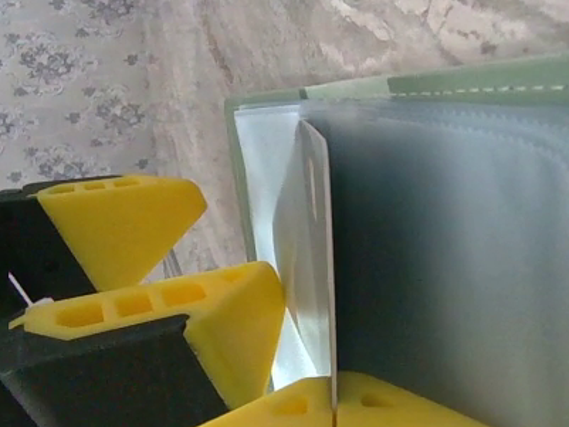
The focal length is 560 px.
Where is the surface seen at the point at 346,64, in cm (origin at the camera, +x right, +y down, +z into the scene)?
(1.3, -3.1, 11.4)

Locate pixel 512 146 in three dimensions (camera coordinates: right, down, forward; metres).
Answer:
(0.026, -0.008, 0.062)

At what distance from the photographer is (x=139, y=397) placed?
0.12 meters

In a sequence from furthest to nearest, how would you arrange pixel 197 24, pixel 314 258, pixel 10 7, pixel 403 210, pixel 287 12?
pixel 10 7 → pixel 197 24 → pixel 287 12 → pixel 314 258 → pixel 403 210

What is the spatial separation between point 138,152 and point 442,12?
0.59 m

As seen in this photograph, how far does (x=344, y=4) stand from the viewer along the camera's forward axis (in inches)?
4.37

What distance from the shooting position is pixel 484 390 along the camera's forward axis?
7.3 cm

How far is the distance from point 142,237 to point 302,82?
0.12 metres

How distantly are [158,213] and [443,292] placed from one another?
17.5 cm

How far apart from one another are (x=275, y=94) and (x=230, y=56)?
6.1 cm

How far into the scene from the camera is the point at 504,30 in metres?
0.07

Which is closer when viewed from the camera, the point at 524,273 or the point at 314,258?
the point at 524,273

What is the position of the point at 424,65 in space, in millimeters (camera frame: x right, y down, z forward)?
(22, -24, 86)

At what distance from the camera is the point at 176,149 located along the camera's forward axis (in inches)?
16.53

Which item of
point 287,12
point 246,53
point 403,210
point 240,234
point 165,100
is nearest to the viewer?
point 403,210

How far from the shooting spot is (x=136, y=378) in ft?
0.40

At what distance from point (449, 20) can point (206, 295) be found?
87 millimetres

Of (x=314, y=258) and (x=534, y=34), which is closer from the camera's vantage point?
(x=534, y=34)

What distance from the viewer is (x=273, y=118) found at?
0.468 ft

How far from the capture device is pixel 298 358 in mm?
149

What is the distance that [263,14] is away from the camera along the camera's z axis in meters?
0.17

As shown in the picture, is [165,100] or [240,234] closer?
[240,234]

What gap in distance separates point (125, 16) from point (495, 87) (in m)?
0.58
